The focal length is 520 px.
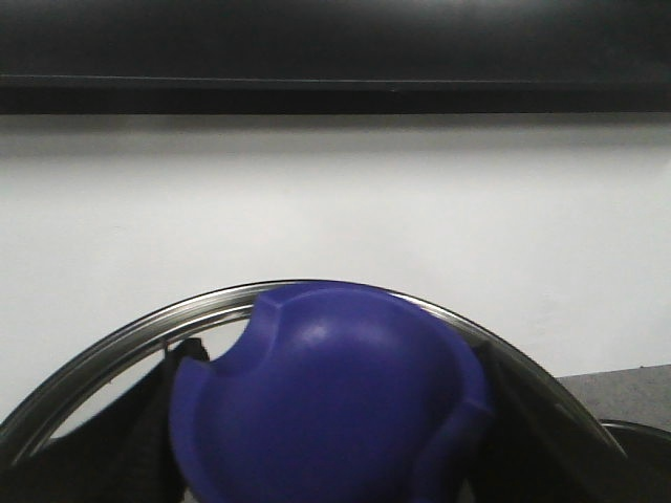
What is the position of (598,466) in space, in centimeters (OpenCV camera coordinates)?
(3.5, 3.2, 7.0)

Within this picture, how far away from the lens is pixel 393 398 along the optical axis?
107 millimetres

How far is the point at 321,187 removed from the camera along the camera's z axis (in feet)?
1.355

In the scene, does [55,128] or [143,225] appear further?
[143,225]

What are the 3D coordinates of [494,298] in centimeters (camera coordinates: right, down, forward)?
(15.1, 6.5, 49.6)

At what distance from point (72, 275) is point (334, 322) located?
34.6 centimetres

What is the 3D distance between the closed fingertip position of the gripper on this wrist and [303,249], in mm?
317

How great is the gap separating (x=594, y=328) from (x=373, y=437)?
517 millimetres

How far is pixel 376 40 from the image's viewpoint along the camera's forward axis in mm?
326

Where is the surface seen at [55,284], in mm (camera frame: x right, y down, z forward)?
(-214, 41, 398)

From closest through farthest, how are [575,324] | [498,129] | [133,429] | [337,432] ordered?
[133,429]
[337,432]
[498,129]
[575,324]

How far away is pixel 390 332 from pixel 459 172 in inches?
13.44

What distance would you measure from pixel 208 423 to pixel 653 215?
1.720ft

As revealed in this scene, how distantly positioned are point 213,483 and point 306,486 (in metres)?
0.021

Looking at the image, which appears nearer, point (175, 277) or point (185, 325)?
point (185, 325)

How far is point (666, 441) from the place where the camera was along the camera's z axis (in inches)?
11.15

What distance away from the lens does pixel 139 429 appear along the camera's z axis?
76 mm

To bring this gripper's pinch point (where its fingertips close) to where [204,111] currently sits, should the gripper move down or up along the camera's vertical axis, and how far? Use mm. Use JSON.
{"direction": "up", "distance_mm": 102}

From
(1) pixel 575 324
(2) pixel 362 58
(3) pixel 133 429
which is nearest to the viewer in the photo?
(3) pixel 133 429

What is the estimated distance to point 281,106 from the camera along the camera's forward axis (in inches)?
12.34

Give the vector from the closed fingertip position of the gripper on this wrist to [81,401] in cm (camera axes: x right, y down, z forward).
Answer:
(-7.2, 1.5, 3.1)

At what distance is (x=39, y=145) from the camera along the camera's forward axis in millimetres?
355

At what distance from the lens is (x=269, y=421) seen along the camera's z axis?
3.94 inches

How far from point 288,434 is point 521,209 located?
40.7cm

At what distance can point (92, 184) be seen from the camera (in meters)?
0.373

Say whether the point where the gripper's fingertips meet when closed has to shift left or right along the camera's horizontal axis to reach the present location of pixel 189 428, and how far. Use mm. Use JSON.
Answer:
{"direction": "left", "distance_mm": 24}

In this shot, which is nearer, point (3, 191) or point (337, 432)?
point (337, 432)
